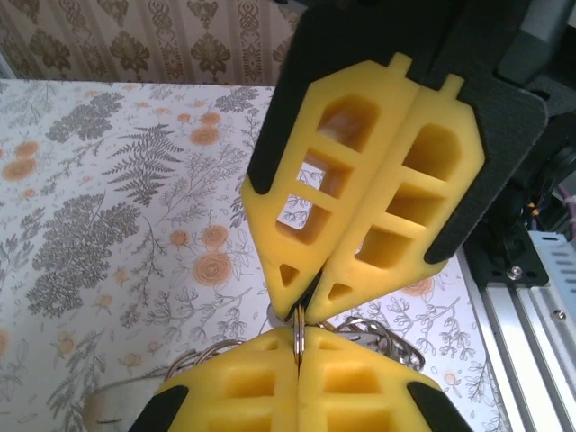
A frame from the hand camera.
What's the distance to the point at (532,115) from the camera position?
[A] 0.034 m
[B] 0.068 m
[B] 0.068 m
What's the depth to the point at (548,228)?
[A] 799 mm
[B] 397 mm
[B] 397 mm
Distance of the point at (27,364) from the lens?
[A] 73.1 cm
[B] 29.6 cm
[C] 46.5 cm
[B] 29.6 cm
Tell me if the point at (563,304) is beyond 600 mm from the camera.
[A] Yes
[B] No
[B] No
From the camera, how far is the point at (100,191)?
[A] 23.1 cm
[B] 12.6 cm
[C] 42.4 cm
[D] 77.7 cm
[C] 42.4 cm
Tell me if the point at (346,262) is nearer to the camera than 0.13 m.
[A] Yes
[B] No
[A] Yes
